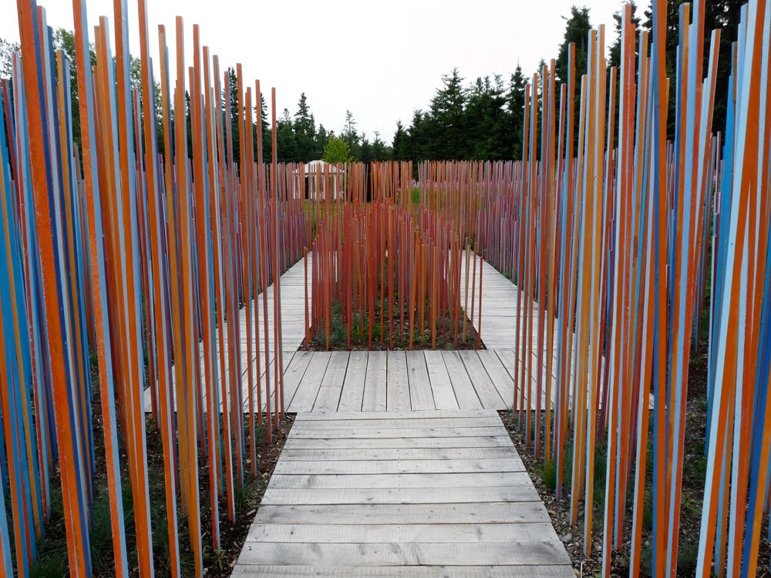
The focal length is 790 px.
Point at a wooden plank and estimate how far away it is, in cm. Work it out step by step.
Location: (404, 553)
Edges: (242, 553), (566, 553)
Size in the image = 566 - 242 = 324 px
Real size ~ 152.2 cm
Distance = focal length * real size / size in the image = 790 * 152.2 / 324 = 371.1 cm
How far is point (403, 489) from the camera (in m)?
4.118
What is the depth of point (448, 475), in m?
4.234
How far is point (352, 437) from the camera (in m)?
4.611
